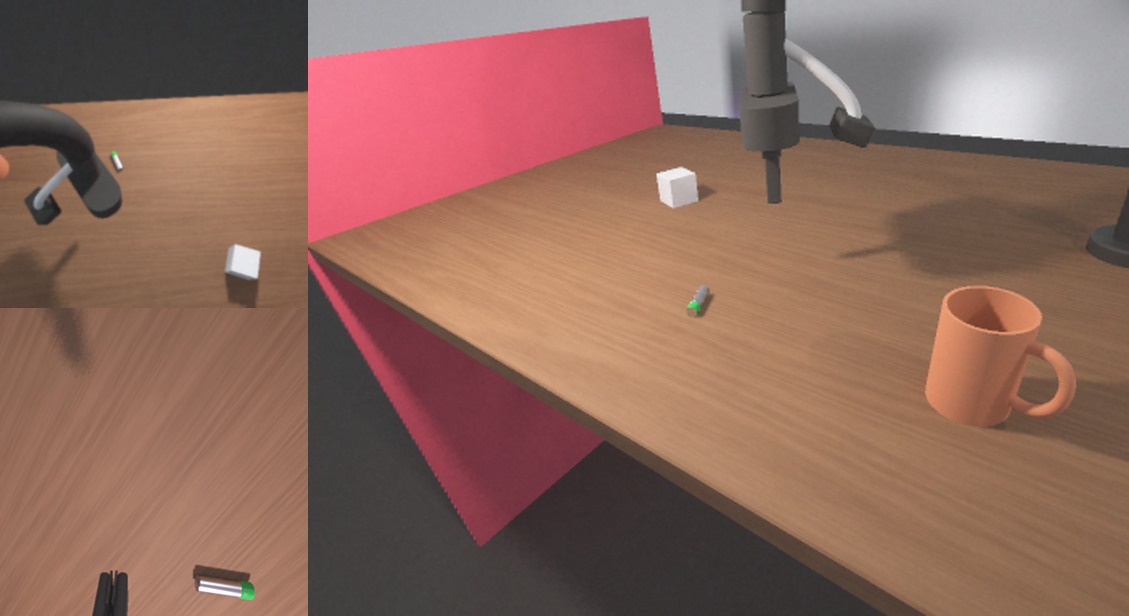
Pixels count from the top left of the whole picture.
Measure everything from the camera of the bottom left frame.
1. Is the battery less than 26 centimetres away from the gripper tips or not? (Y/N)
Y
